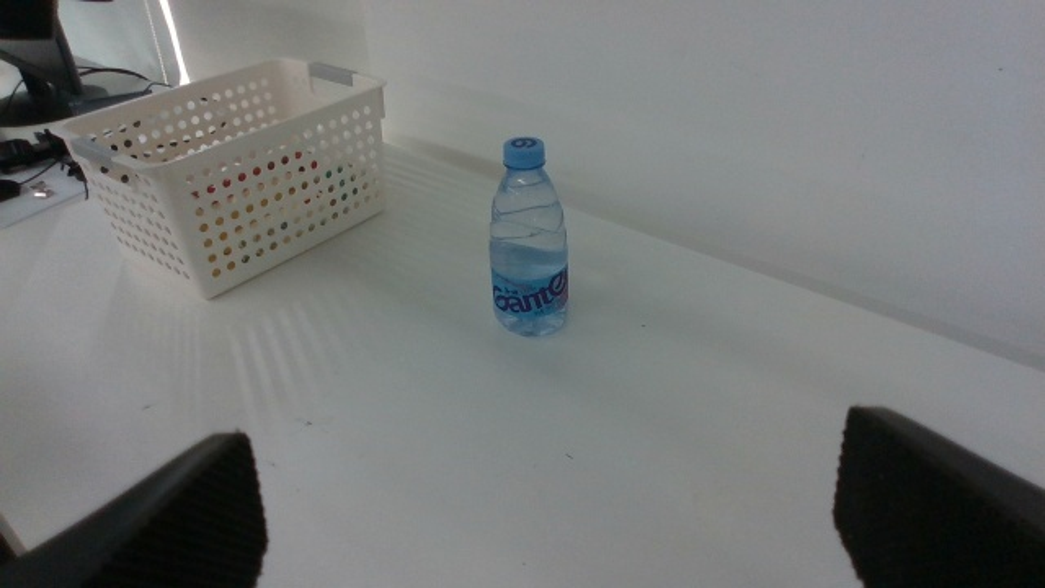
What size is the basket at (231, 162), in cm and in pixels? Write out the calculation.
True size ≈ 27.8 cm
Edges: (108, 218), (380, 137)
Size in the image = √((380 − 108)² + (218 − 137)²) = 284 px
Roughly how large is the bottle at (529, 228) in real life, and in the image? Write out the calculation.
True size ≈ 16.8 cm
Edges: (529, 138), (529, 335)
Size in the image = 335 − 138 = 197 px
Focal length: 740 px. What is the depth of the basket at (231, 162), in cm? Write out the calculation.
Distance from the camera = focal length × true size ÷ size in the image = 740 × 27.8 ÷ 284 = 72.4 cm
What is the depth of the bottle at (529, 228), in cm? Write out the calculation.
Distance from the camera = focal length × true size ÷ size in the image = 740 × 16.8 ÷ 197 = 63.1 cm
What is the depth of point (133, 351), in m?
0.633
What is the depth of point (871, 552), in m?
0.111
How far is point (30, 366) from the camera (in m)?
0.619
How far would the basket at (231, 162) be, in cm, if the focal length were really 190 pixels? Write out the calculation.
Distance from the camera = focal length × true size ÷ size in the image = 190 × 27.8 ÷ 284 = 18.6 cm
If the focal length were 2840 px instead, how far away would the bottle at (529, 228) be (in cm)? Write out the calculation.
Distance from the camera = focal length × true size ÷ size in the image = 2840 × 16.8 ÷ 197 = 242.2 cm
